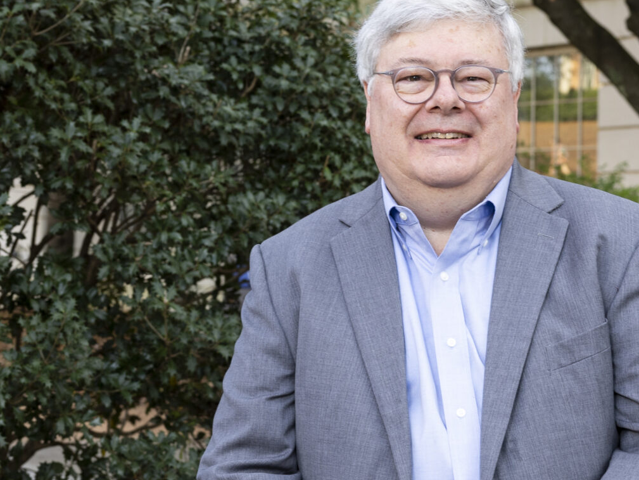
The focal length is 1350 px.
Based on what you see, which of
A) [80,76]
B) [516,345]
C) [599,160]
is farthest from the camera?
[599,160]

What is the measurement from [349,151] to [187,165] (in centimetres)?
55

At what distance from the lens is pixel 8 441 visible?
11.7 feet

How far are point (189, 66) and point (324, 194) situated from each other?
1.89ft

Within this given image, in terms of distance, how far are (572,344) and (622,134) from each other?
41.6 feet

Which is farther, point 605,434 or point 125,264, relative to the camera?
point 125,264

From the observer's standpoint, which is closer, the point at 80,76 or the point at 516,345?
the point at 516,345

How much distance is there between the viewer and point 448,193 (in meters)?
2.43

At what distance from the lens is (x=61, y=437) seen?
3621mm

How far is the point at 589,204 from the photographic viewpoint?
2444 millimetres

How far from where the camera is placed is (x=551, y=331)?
231cm

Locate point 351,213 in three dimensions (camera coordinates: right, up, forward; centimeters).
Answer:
(6, 5, 254)

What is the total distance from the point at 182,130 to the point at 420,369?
1710 millimetres

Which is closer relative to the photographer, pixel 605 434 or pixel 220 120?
pixel 605 434

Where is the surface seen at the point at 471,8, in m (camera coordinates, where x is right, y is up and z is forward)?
(0.27, 0.41, 2.39)

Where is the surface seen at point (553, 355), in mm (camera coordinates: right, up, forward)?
(400, -197, 2295)

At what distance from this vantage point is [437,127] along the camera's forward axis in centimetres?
240

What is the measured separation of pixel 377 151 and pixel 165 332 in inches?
51.4

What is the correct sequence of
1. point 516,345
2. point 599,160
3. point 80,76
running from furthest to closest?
point 599,160, point 80,76, point 516,345

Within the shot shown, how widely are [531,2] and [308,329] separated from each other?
36.1ft

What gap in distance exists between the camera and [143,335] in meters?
3.67

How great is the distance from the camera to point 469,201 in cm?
245

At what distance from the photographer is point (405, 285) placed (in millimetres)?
2444
